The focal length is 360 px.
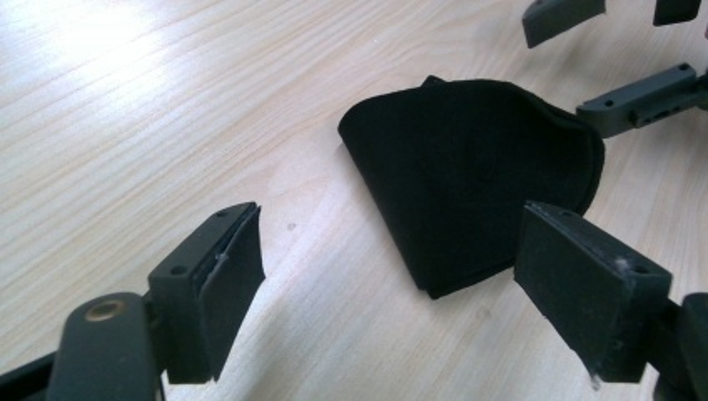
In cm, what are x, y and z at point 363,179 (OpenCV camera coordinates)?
(0.4, -1.0, 16.9)

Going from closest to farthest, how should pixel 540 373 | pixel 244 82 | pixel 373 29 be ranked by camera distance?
pixel 540 373 → pixel 244 82 → pixel 373 29

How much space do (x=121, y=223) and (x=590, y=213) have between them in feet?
0.694

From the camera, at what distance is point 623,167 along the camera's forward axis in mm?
193

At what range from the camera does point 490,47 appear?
22.8cm

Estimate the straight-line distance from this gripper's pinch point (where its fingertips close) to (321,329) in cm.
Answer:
5.1

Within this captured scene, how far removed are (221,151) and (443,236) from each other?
0.347 feet

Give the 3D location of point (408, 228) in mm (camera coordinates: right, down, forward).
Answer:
(22, 11, 146)

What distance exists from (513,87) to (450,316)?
10.3 centimetres

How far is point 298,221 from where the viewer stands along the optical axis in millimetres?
155

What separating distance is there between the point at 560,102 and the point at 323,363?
19.3 centimetres

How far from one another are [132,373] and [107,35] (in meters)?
0.206

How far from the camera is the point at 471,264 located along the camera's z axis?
13.9 centimetres

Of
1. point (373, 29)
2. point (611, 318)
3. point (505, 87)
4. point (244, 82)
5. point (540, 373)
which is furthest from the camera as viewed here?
point (373, 29)

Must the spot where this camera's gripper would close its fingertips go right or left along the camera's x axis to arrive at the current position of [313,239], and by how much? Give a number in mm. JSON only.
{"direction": "left", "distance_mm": 27}

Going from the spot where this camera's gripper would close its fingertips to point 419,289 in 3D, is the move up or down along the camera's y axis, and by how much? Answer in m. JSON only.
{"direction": "down", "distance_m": 0.029}

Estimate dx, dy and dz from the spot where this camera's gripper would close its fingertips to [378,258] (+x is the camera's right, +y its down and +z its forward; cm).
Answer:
(0.0, 1.6, 3.8)

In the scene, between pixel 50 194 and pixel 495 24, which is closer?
pixel 50 194

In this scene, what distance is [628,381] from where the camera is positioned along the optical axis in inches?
2.71

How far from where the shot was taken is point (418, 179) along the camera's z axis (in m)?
0.150

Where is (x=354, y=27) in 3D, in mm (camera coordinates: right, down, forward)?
(0, -105, 220)

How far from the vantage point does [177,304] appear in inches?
2.59

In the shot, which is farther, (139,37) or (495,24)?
(495,24)

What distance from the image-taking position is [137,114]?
0.170 meters

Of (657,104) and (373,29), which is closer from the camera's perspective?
(657,104)

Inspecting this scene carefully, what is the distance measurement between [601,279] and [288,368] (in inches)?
4.02

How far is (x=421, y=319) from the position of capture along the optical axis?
14.1 centimetres
